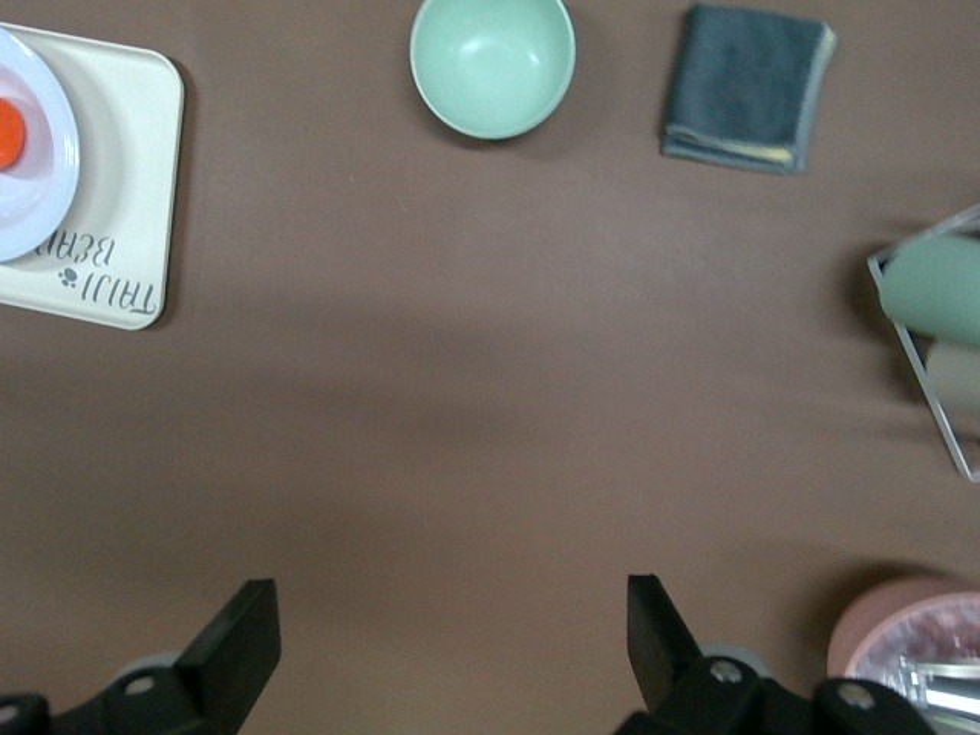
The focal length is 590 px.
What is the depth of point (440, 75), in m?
0.52
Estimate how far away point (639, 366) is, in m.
0.56
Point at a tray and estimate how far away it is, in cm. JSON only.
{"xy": [97, 271], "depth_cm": 59.4}
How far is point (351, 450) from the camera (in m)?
0.60
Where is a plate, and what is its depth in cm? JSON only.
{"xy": [39, 184], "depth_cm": 58.5}
